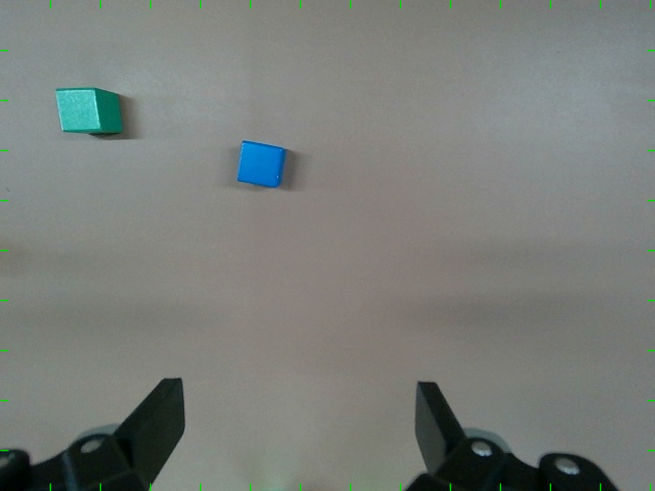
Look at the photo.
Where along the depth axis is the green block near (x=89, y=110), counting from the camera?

The depth at the green block near (x=89, y=110) is 46.3 cm.

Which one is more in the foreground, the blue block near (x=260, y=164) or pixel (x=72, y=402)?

Of the blue block near (x=260, y=164) and pixel (x=72, y=402), nearest the camera position is the blue block near (x=260, y=164).

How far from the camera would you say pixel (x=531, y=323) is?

Pixel (x=531, y=323) has a depth from the camera of 56.6 cm.

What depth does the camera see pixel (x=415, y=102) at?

Looking through the camera, pixel (x=415, y=102) is about 50.3 cm away.

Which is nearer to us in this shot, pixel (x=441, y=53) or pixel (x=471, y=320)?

Of pixel (x=471, y=320) and pixel (x=441, y=53), the one nearer the lens is pixel (x=441, y=53).

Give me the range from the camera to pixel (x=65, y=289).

The estimated depth of pixel (x=65, y=289) from the camera is 56.5 cm.

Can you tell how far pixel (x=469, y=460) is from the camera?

The estimated depth of pixel (x=469, y=460) from the camera is 10.0 cm.

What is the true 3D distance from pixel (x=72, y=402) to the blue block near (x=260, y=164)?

From pixel (x=72, y=402) to the blue block near (x=260, y=164) it is 48.0 cm.

